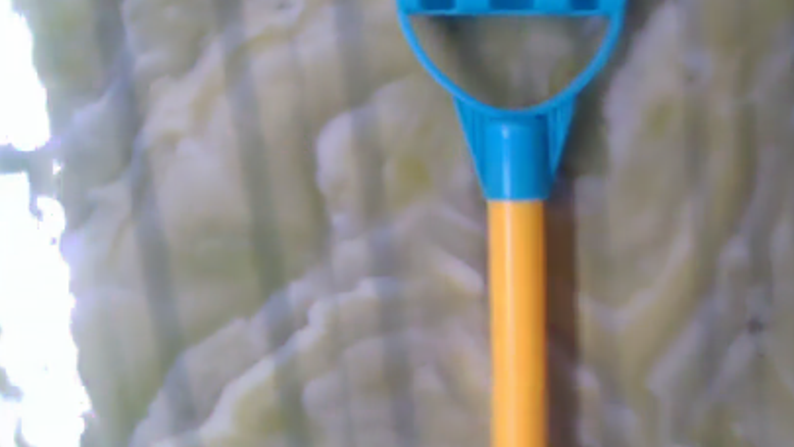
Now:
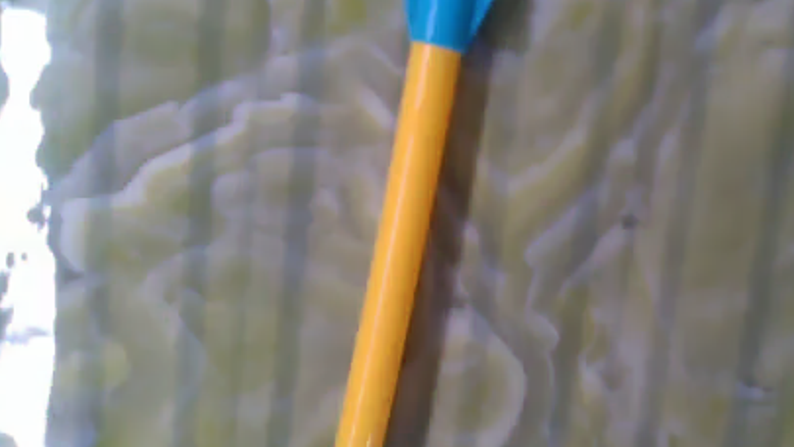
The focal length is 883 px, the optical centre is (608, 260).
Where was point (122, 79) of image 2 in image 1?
[180, 306]
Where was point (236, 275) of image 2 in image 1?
out of view
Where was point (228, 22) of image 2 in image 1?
[277, 219]
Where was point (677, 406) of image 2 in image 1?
out of view
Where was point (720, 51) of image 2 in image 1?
out of view
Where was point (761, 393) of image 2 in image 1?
out of view
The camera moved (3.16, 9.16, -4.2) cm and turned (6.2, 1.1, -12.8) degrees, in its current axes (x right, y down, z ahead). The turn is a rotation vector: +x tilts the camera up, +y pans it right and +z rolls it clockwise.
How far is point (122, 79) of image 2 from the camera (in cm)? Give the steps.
In image 1: (180, 306)
Lens distortion: small
With the camera's turn undone = (180, 306) rotated by (-6.2, -1.1, 12.8) degrees = (146, 303)
Disparity in y = 303 - 79 = 224 px
Pixels from centre = 303 - 260 = 43 px
Depth = (focal length · move down - pixels from centre · move ahead) / disparity = (883 · 9.16 - 43 · (-4.2)) / 224 = (8088.28 - (-180.6)) / 224 = 8268.88 / 224 = 36.9 cm
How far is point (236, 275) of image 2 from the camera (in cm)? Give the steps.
In image 1: out of view, so can't triangulate
Depth by eye ≈ 38.0 cm
